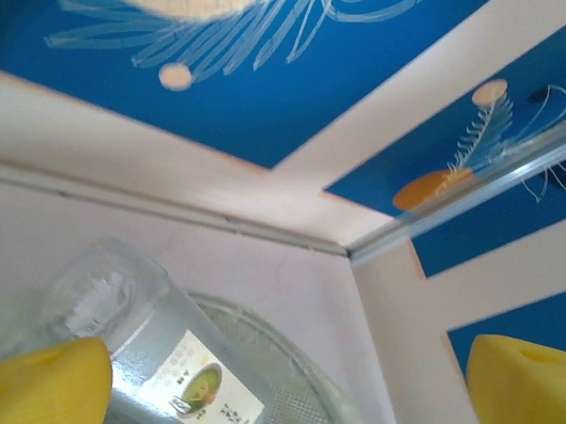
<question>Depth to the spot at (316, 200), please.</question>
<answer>785 mm</answer>
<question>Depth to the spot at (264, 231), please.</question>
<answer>807 mm</answer>
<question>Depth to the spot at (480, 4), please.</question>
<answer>466 mm</answer>
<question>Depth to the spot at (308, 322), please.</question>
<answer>764 mm</answer>
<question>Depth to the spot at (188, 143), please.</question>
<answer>575 mm</answer>
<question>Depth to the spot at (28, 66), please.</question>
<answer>422 mm</answer>
